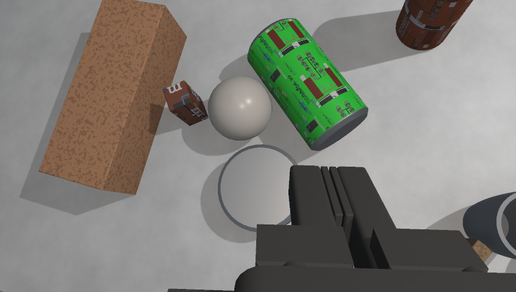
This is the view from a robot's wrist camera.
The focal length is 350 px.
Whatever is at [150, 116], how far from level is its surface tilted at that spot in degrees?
90°
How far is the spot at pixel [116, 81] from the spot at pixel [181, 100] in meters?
0.069 m
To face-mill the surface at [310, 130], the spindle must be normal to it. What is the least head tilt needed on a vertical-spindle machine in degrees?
52°
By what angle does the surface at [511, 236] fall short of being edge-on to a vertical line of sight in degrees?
9°
